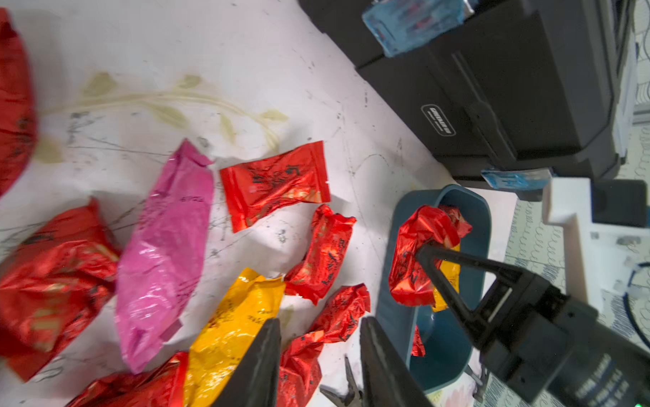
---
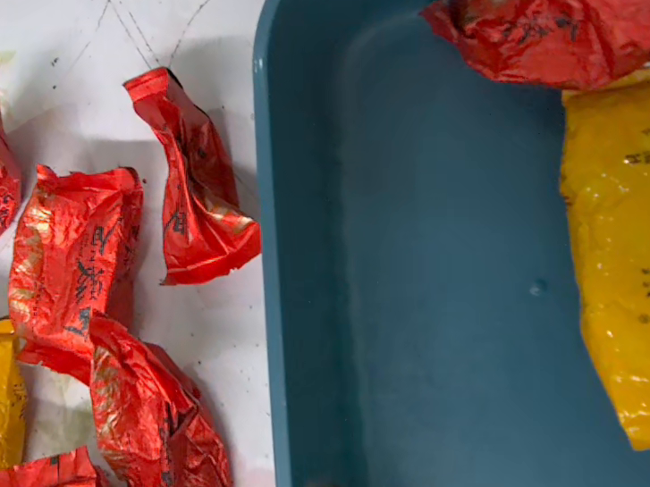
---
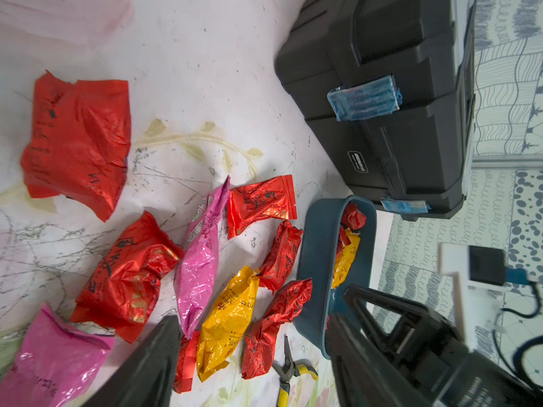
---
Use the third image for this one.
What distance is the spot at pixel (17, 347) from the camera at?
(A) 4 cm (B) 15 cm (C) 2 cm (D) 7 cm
B
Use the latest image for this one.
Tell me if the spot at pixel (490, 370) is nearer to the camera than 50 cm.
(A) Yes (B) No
A
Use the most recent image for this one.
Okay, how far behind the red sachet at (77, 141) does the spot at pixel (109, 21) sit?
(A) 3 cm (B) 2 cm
A
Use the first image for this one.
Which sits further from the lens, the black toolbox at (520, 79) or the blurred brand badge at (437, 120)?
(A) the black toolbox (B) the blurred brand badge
B
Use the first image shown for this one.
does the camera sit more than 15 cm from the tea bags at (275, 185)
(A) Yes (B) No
A
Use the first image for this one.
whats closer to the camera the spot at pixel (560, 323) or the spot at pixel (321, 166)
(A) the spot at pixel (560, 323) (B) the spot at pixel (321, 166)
A
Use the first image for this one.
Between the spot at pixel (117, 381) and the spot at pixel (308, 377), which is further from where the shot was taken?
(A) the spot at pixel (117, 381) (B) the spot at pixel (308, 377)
B
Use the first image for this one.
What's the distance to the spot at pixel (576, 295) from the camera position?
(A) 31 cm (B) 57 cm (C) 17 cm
C
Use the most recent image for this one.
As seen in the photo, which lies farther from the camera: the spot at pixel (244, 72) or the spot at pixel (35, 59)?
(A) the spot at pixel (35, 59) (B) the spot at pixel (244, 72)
B
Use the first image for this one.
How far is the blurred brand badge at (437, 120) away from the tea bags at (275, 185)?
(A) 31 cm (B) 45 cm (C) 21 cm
C
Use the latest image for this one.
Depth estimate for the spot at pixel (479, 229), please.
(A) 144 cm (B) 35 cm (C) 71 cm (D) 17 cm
C
